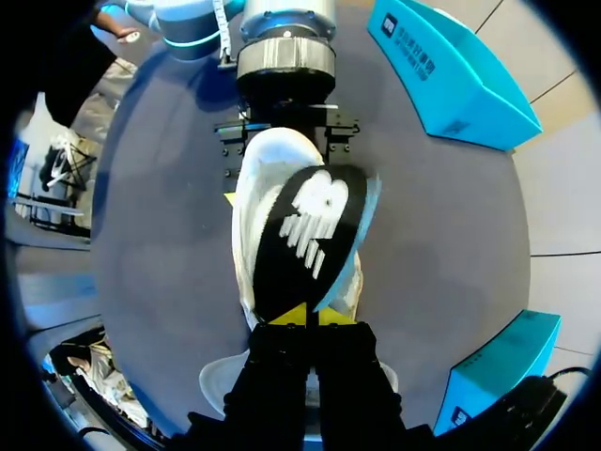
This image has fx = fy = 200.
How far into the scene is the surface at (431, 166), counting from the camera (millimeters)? About 251 millimeters.
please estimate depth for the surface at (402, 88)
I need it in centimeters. Approximately 26.4 centimeters.
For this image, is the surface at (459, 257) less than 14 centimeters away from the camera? No.
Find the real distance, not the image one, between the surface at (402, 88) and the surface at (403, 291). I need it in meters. Best guess: 0.342 meters.
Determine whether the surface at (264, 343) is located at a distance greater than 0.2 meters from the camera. No.
